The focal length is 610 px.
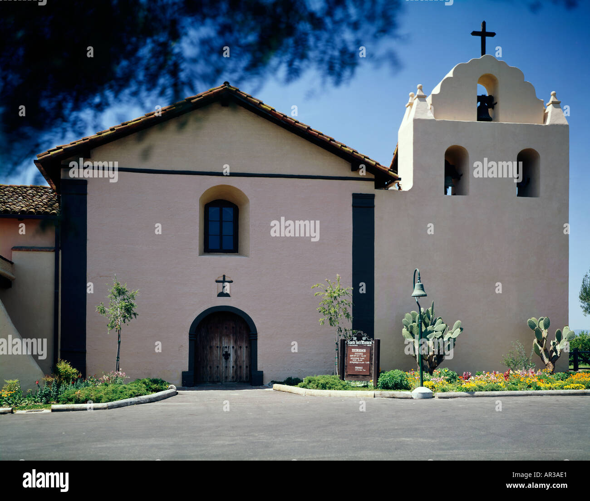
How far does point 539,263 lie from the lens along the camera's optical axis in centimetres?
2055

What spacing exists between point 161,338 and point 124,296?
2.04 m

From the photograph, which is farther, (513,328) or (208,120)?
(513,328)

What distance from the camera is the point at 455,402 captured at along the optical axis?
14727mm

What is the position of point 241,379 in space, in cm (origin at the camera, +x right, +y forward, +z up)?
(-168, 1920, -408)

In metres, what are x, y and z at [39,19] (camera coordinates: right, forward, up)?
(-0.85, 2.02, 0.77)

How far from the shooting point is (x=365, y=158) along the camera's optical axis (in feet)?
65.3

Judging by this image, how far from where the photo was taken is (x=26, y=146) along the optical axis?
227cm

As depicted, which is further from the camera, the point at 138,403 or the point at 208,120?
the point at 138,403

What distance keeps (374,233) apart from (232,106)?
6.08 m

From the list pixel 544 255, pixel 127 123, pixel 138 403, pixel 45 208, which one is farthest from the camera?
pixel 544 255

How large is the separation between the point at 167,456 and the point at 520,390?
12048 mm

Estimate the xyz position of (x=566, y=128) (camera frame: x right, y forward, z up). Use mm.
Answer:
(9406, 21094, 4227)

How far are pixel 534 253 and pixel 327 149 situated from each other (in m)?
7.84

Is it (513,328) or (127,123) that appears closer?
(127,123)

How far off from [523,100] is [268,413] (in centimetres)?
1494

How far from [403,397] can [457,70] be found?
11.4 m

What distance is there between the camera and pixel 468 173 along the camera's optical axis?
20.6 m

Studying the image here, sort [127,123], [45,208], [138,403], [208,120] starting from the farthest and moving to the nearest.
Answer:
[45,208], [138,403], [208,120], [127,123]

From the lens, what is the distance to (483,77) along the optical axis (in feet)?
70.7

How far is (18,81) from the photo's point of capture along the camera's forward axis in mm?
2160

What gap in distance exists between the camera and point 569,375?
62.1ft
